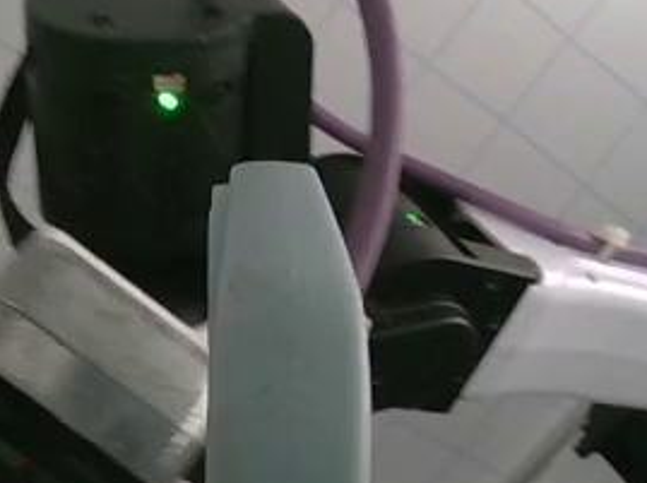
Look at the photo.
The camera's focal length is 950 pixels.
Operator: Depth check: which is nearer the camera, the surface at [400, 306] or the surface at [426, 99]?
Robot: the surface at [400, 306]
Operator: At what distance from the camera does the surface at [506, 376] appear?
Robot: 32.9 cm
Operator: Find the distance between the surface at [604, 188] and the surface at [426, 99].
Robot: 17.1 cm
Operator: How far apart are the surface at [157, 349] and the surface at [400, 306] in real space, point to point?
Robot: 14.1 cm
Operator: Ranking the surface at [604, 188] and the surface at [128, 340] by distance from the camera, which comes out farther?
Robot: the surface at [604, 188]
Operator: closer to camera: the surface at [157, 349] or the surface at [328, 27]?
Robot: the surface at [157, 349]
